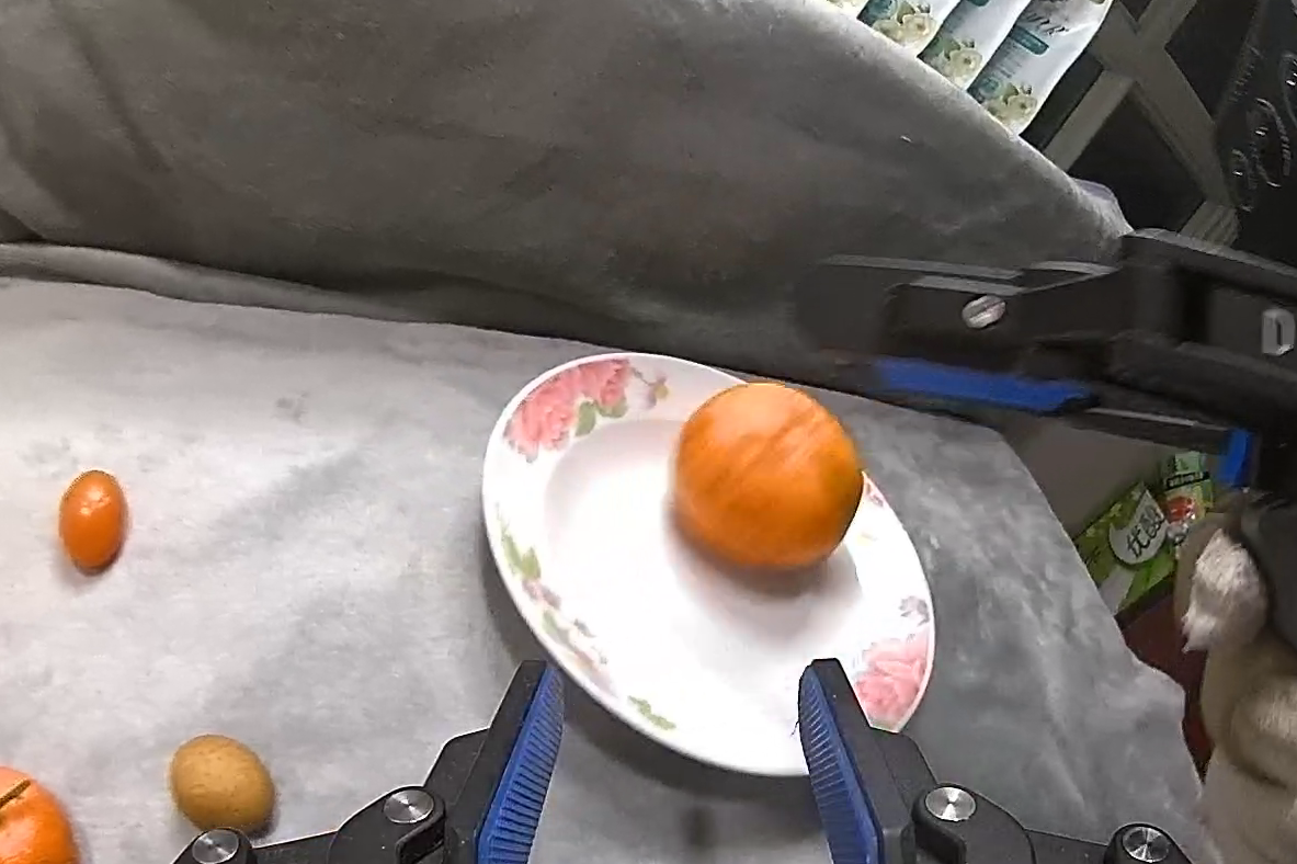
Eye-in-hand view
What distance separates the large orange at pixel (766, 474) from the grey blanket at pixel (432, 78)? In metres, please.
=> Around 0.186 m.
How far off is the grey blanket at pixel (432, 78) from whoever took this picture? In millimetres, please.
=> Roughly 192 mm.
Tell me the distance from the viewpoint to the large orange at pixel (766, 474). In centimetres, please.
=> Depth: 22.5 cm.
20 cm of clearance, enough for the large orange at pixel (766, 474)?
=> yes
